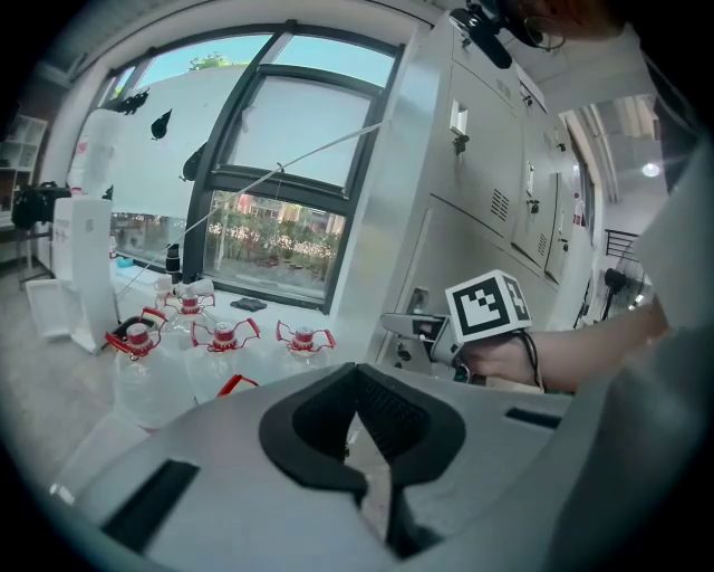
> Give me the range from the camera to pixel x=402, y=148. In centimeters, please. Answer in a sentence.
The range from the camera to pixel x=402, y=148 is 37.1 cm.
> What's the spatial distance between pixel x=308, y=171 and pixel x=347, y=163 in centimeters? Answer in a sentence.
From pixel x=308, y=171 to pixel x=347, y=163 it is 23.3 cm.
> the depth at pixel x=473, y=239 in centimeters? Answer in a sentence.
The distance from the camera to pixel x=473, y=239 is 32.2 cm.
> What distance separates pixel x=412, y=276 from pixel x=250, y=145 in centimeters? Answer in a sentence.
The distance separating pixel x=412, y=276 and pixel x=250, y=145 is roughly 116.0 cm.
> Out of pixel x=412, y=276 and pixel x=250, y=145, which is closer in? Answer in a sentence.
Looking at pixel x=412, y=276 and pixel x=250, y=145, the camera sits closer to pixel x=412, y=276.
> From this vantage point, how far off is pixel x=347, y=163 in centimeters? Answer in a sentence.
The camera is separated from pixel x=347, y=163 by 87.2 cm.
